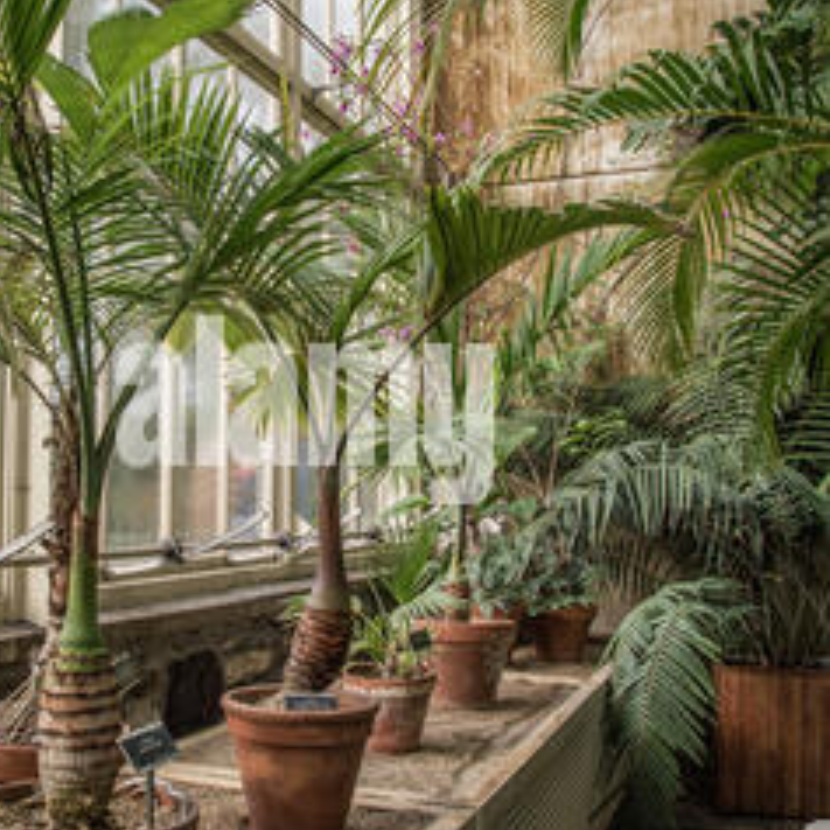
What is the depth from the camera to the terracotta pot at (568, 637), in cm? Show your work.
Edges: (534, 621), (592, 621)
True span across the line of sight ≈ 21.6 cm
Span in pixels = 592 − 534 = 58 px
Focal length ≈ 1110 px
Depth = focal length × true span / span in pixels = 1110 × 21.6 / 58 = 413.4 cm
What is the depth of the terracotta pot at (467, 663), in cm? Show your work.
Edges: (473, 616), (472, 711)
True span across the line of sight ≈ 26.9 cm
Span in pixels = √((473 − 472)² + (711 − 616)²) = 95 px
Depth = focal length × true span / span in pixels = 1110 × 26.9 / 95 = 314.3 cm
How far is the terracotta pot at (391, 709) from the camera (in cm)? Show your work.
Edges: (343, 685), (433, 685)
True span across the line of sight ≈ 20.2 cm
Span in pixels = 433 − 343 = 90 px
Depth = focal length × true span / span in pixels = 1110 × 20.2 / 90 = 249.1 cm
